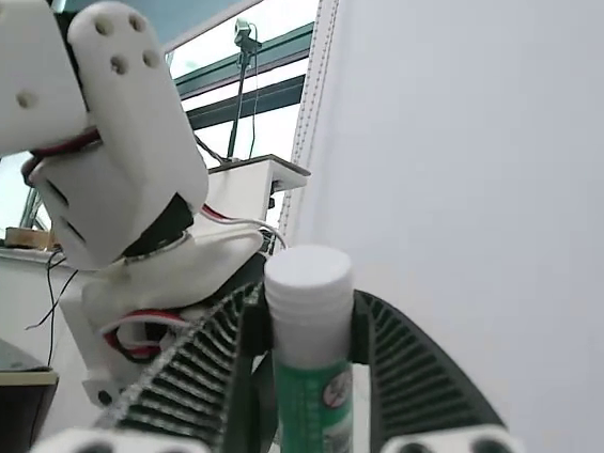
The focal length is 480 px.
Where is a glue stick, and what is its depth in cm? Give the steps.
Location: (309, 369)
Edge pixels: (274, 348), (349, 348)
Apparent size = 349 - 274 = 75 px
Actual size ≈ 1.8 cm
Depth = focal length * actual size / apparent size = 480 * 1.8 / 75 = 11.5 cm
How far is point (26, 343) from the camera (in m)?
1.29
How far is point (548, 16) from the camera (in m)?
0.54
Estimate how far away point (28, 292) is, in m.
1.35
